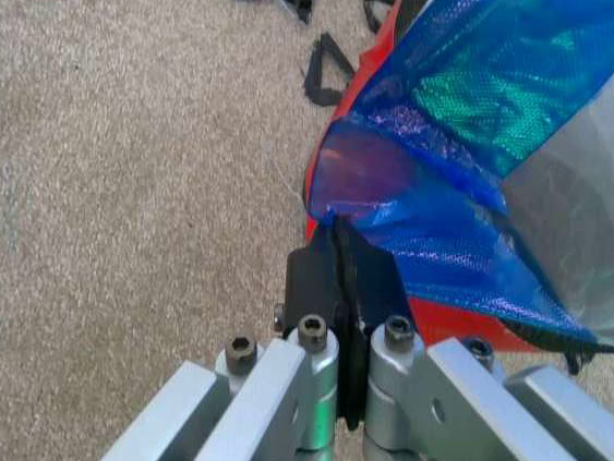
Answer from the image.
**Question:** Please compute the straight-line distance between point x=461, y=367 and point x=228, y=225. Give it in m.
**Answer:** 0.247 metres

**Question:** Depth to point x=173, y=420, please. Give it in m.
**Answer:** 0.067 metres

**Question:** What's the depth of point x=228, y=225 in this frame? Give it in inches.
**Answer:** 11.7 inches

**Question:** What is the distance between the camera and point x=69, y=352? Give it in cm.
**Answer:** 23.3 centimetres

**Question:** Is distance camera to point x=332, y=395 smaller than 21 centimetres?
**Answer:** yes

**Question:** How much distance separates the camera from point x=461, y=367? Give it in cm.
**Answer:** 7.3 centimetres

